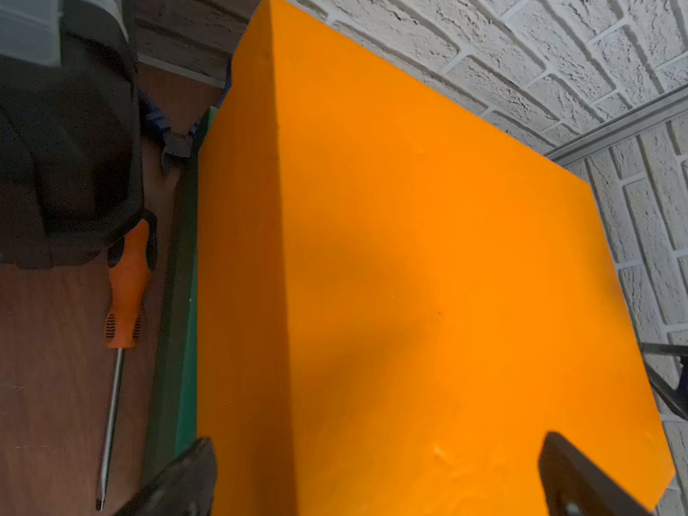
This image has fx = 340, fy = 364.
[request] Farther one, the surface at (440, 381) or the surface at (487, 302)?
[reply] The surface at (487, 302).
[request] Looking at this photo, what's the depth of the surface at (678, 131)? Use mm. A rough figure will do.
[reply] About 532 mm.
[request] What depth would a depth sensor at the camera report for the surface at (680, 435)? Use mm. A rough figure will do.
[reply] About 529 mm.
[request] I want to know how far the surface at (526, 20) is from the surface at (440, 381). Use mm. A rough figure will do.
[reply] About 415 mm.
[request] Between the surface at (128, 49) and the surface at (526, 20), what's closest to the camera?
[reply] The surface at (128, 49).
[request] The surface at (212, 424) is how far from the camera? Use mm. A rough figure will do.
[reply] About 169 mm.
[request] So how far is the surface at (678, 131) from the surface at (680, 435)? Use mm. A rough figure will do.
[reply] About 505 mm.
